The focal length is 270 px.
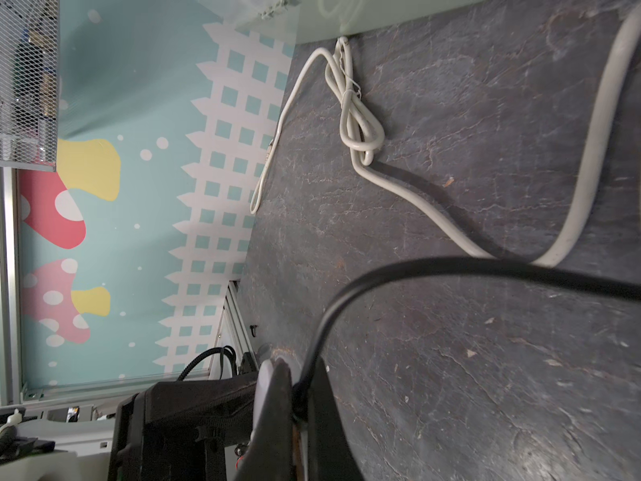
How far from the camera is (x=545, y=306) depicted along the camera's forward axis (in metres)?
0.161

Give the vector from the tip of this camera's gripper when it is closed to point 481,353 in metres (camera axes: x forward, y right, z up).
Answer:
(0.089, 0.110, -0.019)

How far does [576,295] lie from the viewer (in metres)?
0.152

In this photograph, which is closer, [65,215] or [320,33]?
[320,33]

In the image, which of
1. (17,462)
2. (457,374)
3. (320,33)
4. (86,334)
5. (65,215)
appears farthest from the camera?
(86,334)

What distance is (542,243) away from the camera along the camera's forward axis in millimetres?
164

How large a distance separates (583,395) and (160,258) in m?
0.644

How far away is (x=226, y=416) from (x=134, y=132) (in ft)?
1.618

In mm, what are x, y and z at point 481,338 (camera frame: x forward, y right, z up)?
(186, 102, -59)

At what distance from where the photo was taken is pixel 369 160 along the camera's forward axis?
0.874 ft

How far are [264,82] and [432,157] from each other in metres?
0.443

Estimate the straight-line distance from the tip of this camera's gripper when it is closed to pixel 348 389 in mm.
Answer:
210

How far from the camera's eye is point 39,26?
269 millimetres

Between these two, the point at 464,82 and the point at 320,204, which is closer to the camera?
the point at 464,82

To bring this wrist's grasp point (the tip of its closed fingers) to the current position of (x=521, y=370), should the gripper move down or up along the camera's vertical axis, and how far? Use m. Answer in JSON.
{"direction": "down", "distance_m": 0.021}

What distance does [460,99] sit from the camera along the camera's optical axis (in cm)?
21.0

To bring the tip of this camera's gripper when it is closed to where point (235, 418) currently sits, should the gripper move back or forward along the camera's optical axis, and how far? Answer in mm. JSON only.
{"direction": "forward", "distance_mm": 91}

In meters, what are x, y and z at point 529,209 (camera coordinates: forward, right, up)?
(0.170, 0.121, 0.017)

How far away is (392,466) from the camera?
0.232 meters

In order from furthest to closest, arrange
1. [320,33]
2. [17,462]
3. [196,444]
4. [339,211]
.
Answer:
[320,33] > [339,211] > [196,444] > [17,462]

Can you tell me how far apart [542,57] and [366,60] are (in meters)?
0.177

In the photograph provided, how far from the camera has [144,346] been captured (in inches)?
24.81

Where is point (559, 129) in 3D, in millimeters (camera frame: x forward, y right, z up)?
(162, 132, 58)

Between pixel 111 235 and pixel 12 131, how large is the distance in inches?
9.85

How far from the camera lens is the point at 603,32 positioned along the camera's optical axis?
0.150m

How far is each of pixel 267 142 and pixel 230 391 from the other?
20.33 inches

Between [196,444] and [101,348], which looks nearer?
[196,444]
